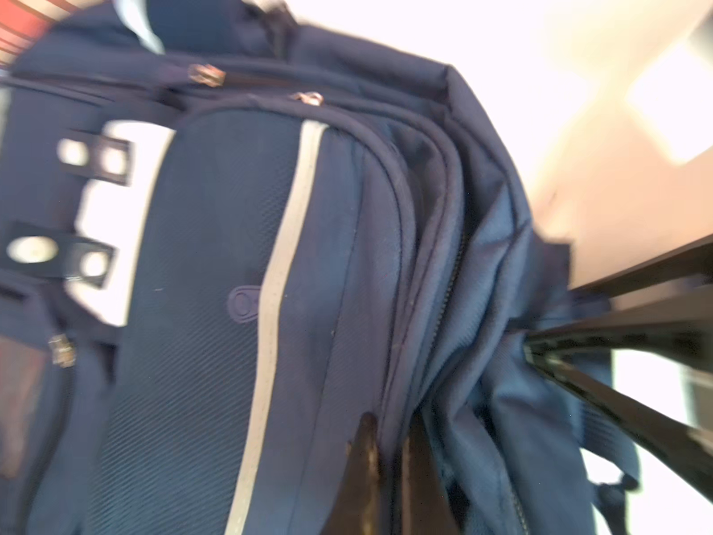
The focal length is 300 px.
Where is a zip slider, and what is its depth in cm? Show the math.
Location: (59, 342)
Endpoints: (59, 334), (66, 367)
Span in the image = √((66 − 59)² + (367 − 334)²) = 34 px
Actual span ≈ 1.7 cm
Depth = focal length × actual span ÷ span in the image = 300 × 1.7 ÷ 34 = 15.0 cm
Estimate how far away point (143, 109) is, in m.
0.179
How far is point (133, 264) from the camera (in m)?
0.161
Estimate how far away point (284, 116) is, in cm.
13.9
